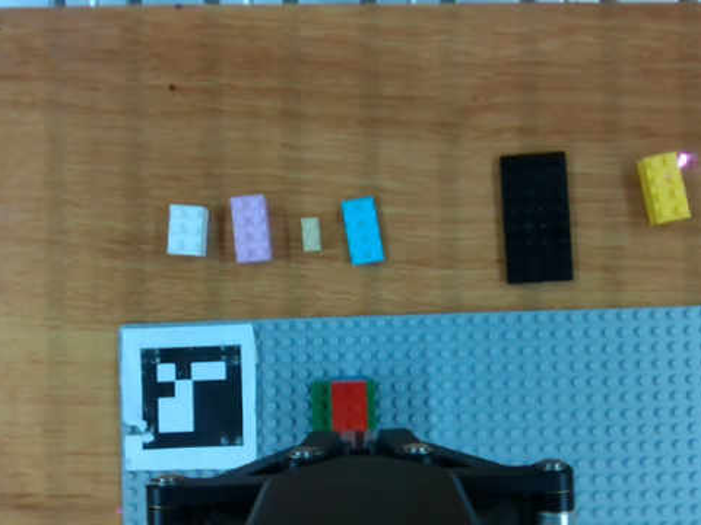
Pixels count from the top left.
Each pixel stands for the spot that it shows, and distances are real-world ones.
how far between pixel [151, 129] and pixel [393, 204]
Answer: 0.129 m
Tell me the distance between the camera and pixel [151, 129].
Answer: 0.340 m
distance pixel [343, 134] and pixel [197, 457]
Answer: 0.178 m
Pixel [37, 255] is how far from the camera?
Answer: 0.341 m
Please tell me the depth of pixel [393, 204] as seen from the camera.
Answer: 0.334 m
